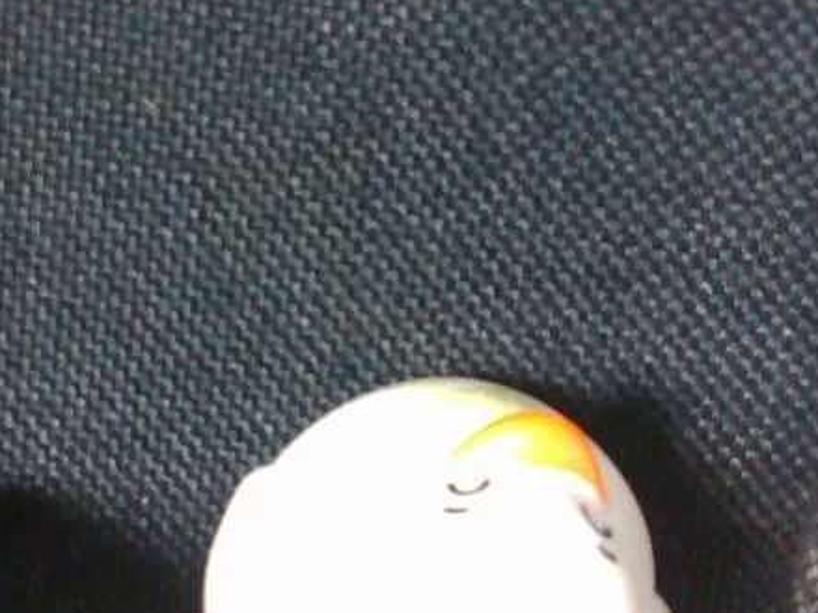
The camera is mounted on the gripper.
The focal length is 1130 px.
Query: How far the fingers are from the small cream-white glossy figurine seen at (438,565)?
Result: 24 mm
